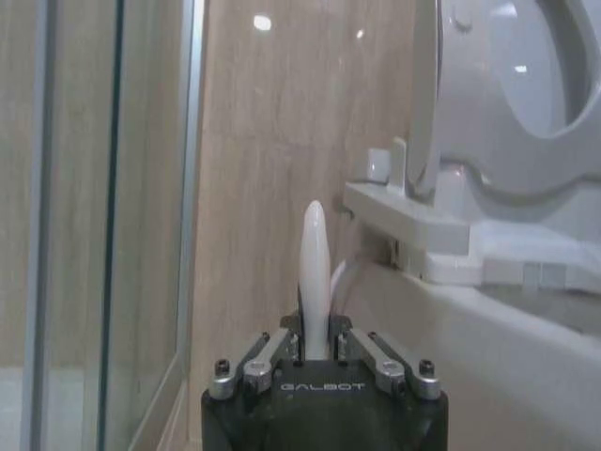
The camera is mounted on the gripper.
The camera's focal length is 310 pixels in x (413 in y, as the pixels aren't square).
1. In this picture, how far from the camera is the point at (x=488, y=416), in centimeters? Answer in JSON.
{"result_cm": 31.0}
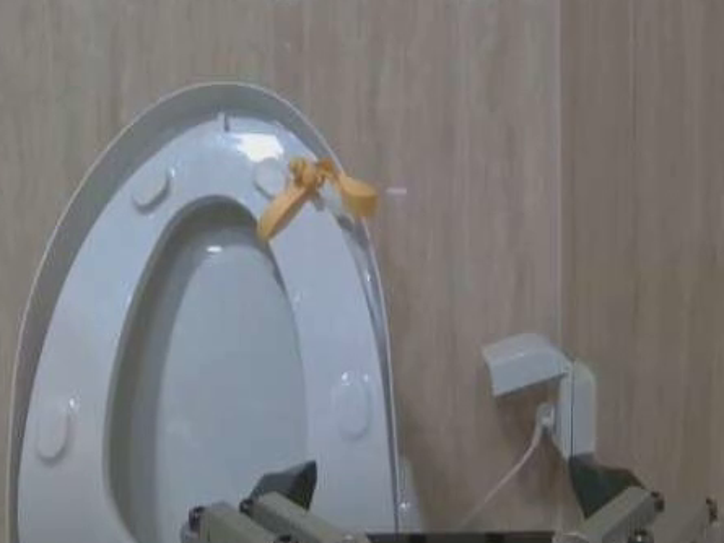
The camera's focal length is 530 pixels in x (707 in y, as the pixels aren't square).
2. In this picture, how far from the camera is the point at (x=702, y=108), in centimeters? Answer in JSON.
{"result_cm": 47.7}
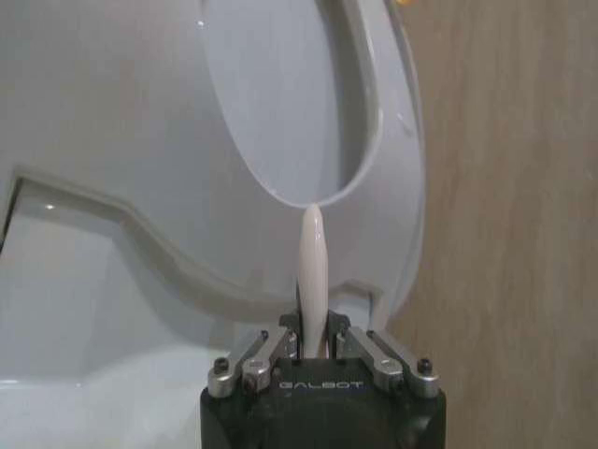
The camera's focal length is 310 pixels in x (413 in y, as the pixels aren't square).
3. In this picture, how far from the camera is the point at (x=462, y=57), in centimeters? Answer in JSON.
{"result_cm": 70.3}
